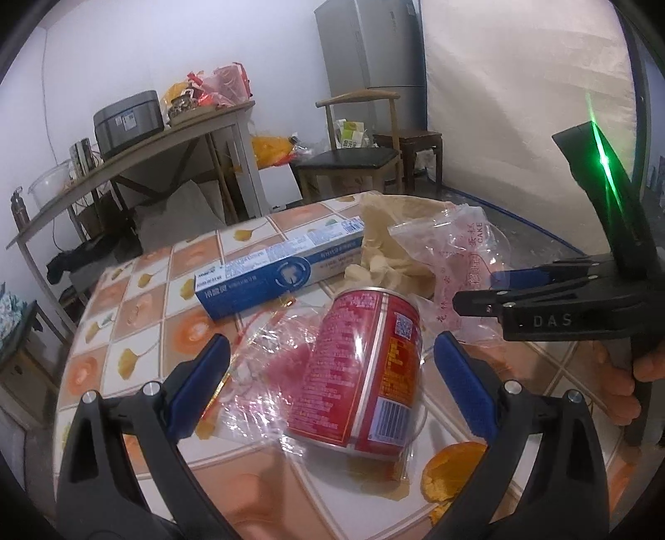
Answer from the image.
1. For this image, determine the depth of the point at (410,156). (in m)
1.240 metres.
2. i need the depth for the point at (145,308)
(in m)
0.292 metres.
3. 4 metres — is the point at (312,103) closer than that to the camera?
Yes.
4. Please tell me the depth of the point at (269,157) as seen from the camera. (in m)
1.716 metres.
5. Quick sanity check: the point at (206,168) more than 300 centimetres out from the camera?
No.
